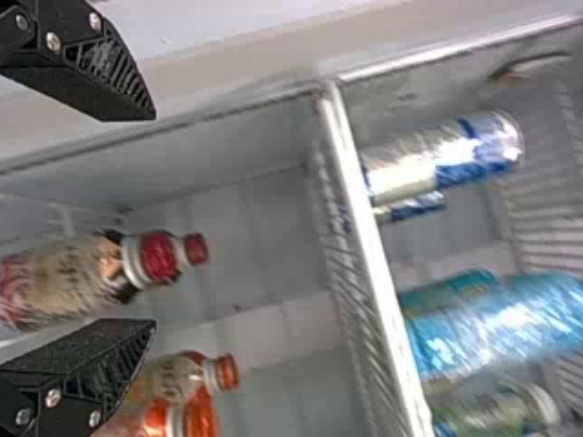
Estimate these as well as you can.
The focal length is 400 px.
Query: How far is the dark-red-capped bottle at pixel (68, 277) from point (274, 308)? No need to be exact.
Result: Estimated: 34 cm.
Query: How far is point (71, 290) from point (565, 241)? No need to be exact.
Result: Estimated: 55 cm.
Query: How far is point (106, 350) from point (574, 314)? No need to be exact.
Result: Estimated: 33 cm.
Query: How far is point (225, 284) from point (201, 168)? No need to be exact.
Result: Estimated: 21 cm.
Query: Tell me how far into the scene the dark-red-capped bottle at pixel (68, 277) sits, measured from the camera. No need to be exact.
Result: It's 29 cm away.
Query: Need to know the nearer one: point (106, 350) or point (71, 290).
Result: Point (106, 350), by the look of it.
Query: i need the depth for point (574, 314)
No need to be exact.
Result: Its depth is about 31 cm.
